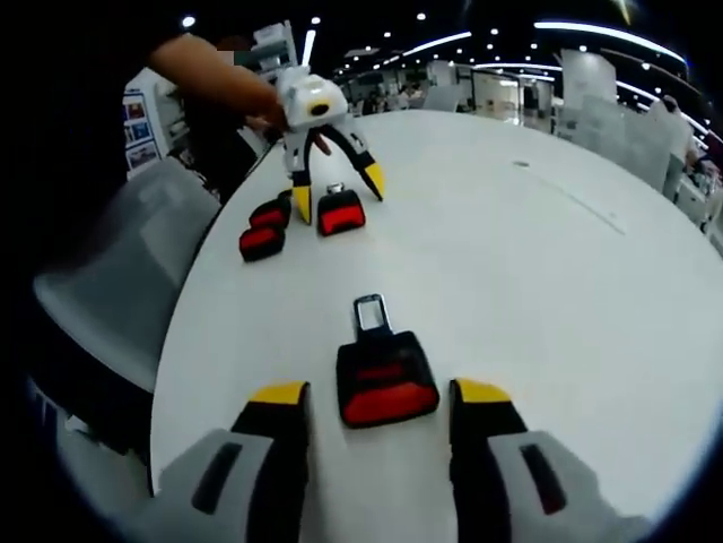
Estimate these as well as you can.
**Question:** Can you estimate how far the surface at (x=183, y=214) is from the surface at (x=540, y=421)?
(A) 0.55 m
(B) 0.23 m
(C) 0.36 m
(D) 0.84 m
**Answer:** A

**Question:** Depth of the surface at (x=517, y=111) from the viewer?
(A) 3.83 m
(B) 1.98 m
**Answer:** A

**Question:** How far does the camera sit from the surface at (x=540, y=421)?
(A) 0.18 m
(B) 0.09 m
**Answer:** B

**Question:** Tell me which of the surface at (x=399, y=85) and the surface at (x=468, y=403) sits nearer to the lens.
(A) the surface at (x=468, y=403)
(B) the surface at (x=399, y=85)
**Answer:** A

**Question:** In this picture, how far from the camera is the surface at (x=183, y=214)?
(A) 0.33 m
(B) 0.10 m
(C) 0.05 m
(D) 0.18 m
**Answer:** A

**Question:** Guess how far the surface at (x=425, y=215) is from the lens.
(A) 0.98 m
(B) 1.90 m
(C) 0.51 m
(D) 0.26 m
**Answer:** D

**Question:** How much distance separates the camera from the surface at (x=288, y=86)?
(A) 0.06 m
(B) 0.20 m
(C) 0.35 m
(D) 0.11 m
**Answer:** B

